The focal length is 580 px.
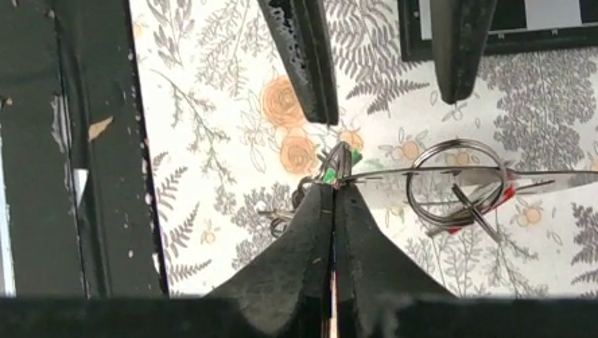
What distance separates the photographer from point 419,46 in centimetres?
39.6

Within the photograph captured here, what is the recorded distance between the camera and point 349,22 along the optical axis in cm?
42.8

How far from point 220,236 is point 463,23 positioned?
1.165 ft

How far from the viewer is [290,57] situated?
115mm

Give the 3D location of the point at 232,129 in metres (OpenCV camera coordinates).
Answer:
(-0.050, -0.030, 0.445)

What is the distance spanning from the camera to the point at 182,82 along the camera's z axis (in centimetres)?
45.5

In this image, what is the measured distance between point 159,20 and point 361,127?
18.3 cm

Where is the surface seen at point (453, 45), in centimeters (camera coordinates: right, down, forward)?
(3.1, -2.5, 11.3)

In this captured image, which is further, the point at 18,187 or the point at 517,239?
the point at 18,187

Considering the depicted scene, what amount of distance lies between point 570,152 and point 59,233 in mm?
385

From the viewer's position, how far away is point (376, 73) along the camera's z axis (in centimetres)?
42.2

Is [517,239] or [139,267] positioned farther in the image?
[139,267]

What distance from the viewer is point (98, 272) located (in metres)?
0.46

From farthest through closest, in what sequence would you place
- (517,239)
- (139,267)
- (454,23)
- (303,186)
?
(139,267) > (303,186) > (517,239) > (454,23)

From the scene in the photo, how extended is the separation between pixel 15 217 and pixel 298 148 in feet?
0.77

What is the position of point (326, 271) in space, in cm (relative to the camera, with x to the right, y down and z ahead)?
(0.5, 1.6, 9.3)

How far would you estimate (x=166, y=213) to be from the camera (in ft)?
1.49

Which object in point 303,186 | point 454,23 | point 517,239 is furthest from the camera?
point 303,186

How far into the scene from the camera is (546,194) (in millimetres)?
393

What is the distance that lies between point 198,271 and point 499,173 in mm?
230

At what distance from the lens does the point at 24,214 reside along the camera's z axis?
47.7 centimetres

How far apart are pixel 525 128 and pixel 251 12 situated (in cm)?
22.2

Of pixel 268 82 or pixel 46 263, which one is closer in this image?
pixel 268 82
